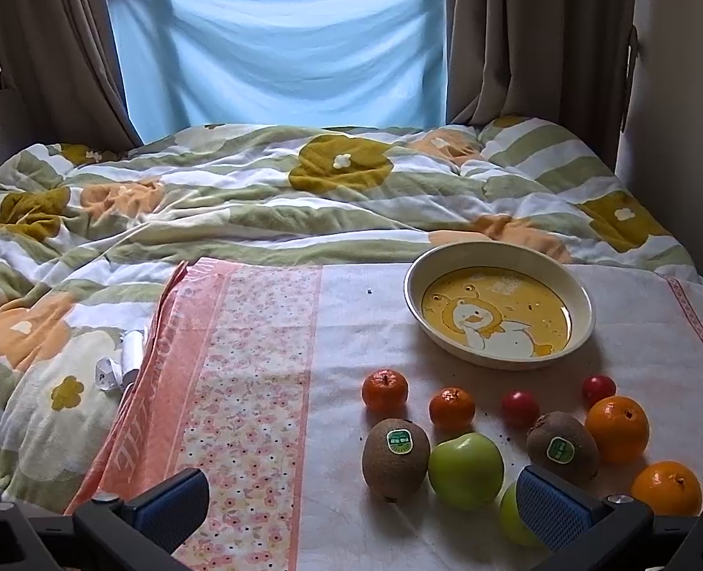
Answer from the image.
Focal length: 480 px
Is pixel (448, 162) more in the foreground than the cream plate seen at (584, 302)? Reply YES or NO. NO.
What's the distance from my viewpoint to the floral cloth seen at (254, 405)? 0.410 metres.
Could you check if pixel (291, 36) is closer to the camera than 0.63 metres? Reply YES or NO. NO.
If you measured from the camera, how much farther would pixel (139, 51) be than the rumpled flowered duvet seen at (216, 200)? 0.381 metres.
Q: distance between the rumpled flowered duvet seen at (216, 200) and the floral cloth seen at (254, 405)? 0.802 metres.
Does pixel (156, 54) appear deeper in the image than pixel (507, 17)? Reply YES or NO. YES.
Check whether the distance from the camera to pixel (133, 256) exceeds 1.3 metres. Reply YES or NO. NO.
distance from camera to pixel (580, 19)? 1.234 metres.
